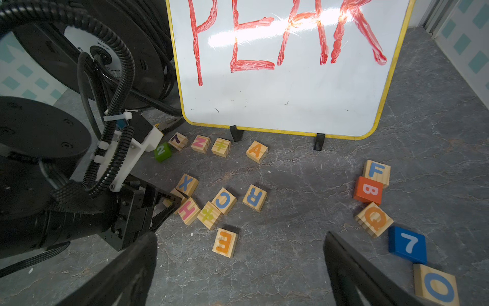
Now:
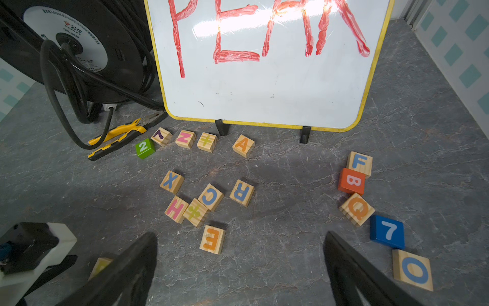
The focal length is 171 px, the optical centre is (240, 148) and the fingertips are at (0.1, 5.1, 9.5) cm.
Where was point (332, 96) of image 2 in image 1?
[347, 104]
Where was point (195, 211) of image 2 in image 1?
[209, 213]
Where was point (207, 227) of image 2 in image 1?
[220, 230]
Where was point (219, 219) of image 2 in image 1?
[232, 223]
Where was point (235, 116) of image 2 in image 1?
[249, 122]
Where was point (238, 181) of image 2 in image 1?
[251, 186]
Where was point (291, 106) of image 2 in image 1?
[306, 114]
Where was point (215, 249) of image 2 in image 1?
[227, 252]
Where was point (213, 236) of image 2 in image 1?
[225, 240]
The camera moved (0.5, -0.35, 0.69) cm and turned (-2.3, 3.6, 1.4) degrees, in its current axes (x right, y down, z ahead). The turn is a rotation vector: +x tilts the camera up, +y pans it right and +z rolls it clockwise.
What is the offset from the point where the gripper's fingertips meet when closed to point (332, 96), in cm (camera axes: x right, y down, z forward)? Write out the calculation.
Same point in image 1: (347, 104)
Lens distortion: small
Without the rotation = (347, 104) rotated by (2.3, -3.6, -1.4) degrees = (333, 96)
Disparity in x = 333 − 332 = 1 px, too small to triangulate
Depth ≈ 27.2 cm
Right of the camera ≈ 14.7 cm
Down from the camera ≈ -7.7 cm
Offset = (right, down, depth) − fingertips = (14.7, -7.7, 27.2) − (0.1, 5.1, 9.5) = (14.6, -12.8, 17.7) cm
Between the fingers? no
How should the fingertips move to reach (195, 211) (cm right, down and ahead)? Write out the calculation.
Same point in image 1: (209, 213)
Lens distortion: small
Without the rotation = (209, 213) rotated by (2.3, -3.6, -1.4) degrees = (200, 207)
Disparity in x = 200 − 195 = 5 px, too small to triangulate
Depth ≈ 26.8 cm
Right of the camera ≈ -7.0 cm
Down from the camera ≈ 9.2 cm
Offset = (right, down, depth) − fingertips = (-7.0, 9.2, 26.8) − (0.1, 5.1, 9.5) = (-7.1, 4.1, 17.3) cm
Between the fingers? no
